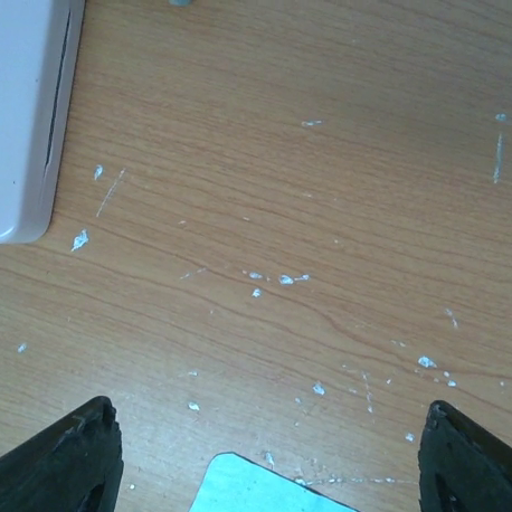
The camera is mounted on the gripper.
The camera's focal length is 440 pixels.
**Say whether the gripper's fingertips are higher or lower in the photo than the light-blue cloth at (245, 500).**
higher

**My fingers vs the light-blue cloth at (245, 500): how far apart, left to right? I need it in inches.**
left 0.5 in

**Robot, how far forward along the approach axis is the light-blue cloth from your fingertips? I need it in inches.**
3.2 in

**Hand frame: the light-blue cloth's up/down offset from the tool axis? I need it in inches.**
down 5.9 in

